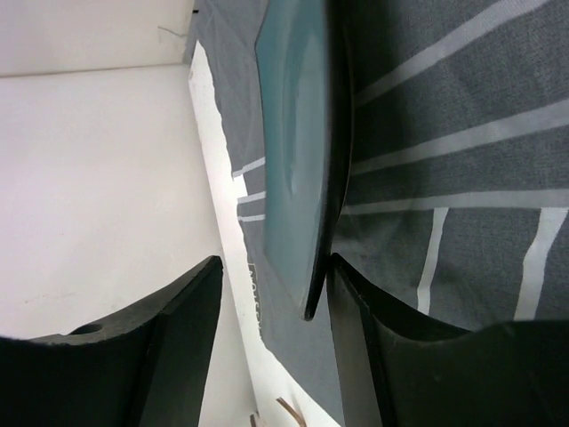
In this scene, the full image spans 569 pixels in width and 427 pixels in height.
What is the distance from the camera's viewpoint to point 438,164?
12.7 centimetres

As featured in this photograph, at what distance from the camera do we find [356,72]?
161 millimetres

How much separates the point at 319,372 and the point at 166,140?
0.538 metres

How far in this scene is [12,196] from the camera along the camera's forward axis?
599mm

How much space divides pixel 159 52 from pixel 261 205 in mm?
447

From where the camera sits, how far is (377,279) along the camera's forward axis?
0.610ft

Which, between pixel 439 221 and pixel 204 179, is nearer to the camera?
pixel 439 221

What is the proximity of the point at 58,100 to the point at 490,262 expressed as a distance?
72.7cm

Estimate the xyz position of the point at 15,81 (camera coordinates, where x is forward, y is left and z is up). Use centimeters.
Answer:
(60.1, 46.8, 23.3)

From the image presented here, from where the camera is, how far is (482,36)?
100 mm

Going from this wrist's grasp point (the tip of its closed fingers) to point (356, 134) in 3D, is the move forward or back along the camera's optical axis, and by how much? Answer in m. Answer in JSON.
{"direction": "forward", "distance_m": 0.023}

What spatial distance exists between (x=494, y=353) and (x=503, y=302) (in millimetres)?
97

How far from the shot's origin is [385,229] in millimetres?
169

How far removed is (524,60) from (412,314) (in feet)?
0.237

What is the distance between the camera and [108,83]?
0.646 metres

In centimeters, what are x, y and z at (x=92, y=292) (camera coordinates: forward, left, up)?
(64.0, 35.5, -14.0)

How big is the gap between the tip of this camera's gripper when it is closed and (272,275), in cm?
22.7

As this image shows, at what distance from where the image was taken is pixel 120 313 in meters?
0.088

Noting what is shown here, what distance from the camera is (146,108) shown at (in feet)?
2.186

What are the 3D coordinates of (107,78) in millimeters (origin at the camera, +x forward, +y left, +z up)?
(645, 332, 254)

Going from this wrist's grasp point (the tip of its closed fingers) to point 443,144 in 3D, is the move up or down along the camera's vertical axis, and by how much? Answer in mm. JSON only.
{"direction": "up", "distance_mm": 44}

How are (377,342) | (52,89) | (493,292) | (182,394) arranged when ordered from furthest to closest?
(52,89), (493,292), (182,394), (377,342)

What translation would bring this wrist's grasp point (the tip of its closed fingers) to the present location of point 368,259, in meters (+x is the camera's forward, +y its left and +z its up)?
(0.041, -0.050, -0.004)

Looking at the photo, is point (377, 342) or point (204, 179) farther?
point (204, 179)

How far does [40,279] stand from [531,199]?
729 millimetres

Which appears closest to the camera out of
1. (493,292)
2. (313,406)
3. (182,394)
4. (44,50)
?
(182,394)

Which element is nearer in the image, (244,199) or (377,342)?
(377,342)
